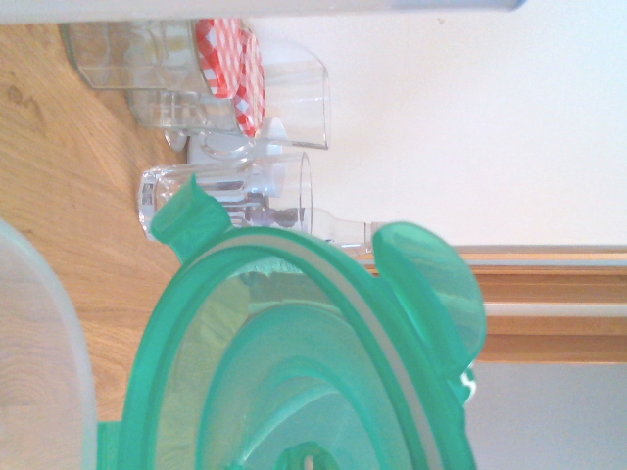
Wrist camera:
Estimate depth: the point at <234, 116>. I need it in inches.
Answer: 17.7 in
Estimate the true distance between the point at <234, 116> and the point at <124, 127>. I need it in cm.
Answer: 8.3 cm
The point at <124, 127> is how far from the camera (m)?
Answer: 0.452 m
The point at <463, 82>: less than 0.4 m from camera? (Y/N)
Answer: N
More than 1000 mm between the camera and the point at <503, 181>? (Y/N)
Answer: N
